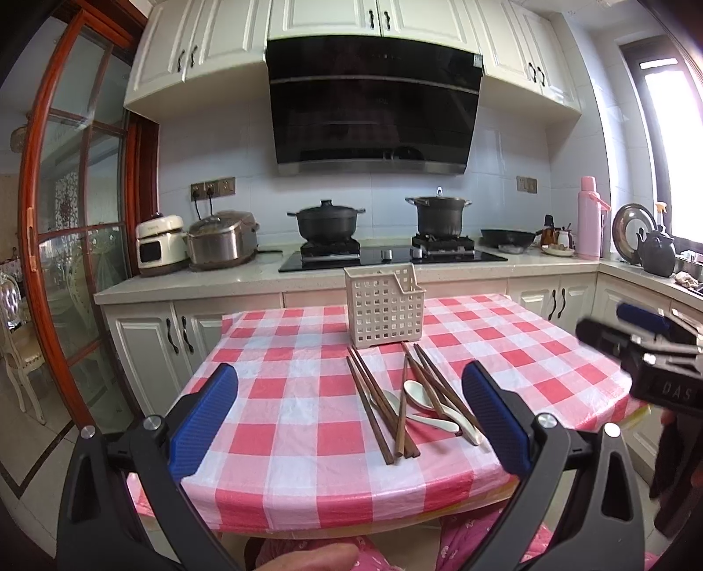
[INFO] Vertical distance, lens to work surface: 26.1cm.
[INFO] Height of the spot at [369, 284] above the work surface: 13.2cm.
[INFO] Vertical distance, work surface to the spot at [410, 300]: 9.1cm.
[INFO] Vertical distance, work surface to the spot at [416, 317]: 5.5cm.
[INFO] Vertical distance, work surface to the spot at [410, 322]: 4.4cm.
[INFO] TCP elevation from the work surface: 19.1cm.
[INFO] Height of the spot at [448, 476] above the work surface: 0.0cm.
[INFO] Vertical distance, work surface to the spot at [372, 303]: 9.4cm.
